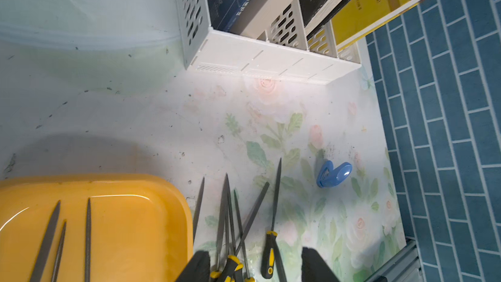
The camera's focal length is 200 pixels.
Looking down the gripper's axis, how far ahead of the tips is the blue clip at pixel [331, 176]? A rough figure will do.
roughly 26 centimetres

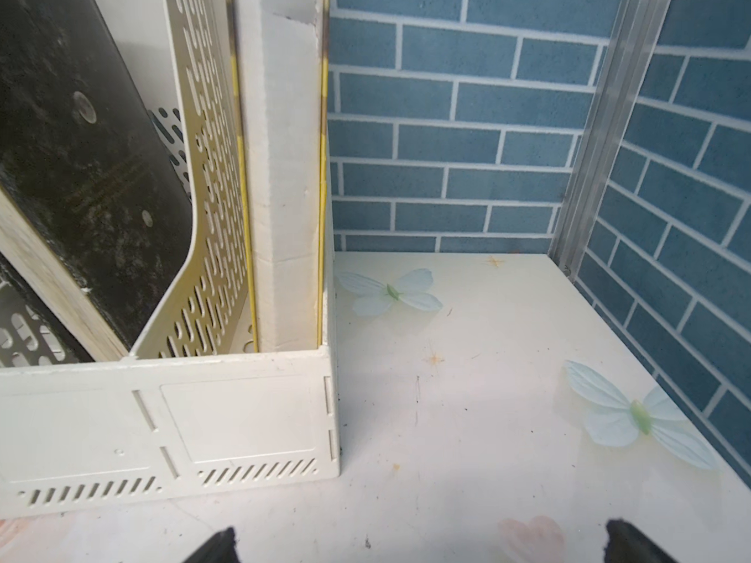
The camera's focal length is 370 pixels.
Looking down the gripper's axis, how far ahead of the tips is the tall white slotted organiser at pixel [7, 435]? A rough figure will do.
roughly 7 centimetres

